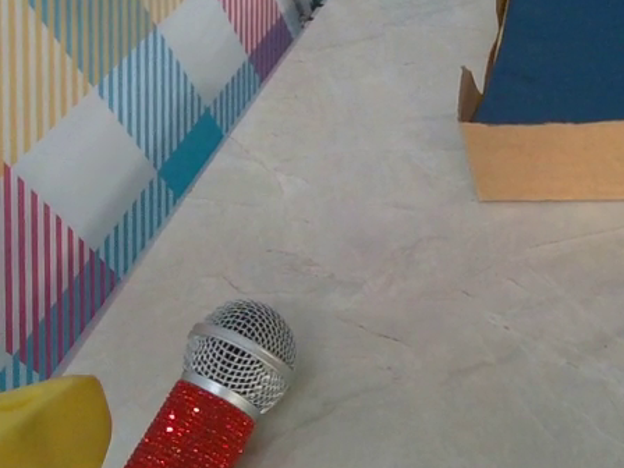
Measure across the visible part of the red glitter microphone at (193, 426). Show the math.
True size ≈ 3.8 cm
Edge pixels: (161, 409), (242, 452)
Apparent size = √((242 - 161)² + (452 - 409)²) = 92 px
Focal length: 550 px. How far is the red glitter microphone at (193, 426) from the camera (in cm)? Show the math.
Distance = focal length × true size / apparent size = 550 × 3.8 / 92 = 22.7 cm
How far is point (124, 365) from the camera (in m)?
0.301
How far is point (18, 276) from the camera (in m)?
0.360
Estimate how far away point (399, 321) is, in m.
0.269
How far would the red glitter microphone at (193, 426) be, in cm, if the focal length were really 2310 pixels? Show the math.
Distance = focal length × true size / apparent size = 2310 × 3.8 / 92 = 95.4 cm
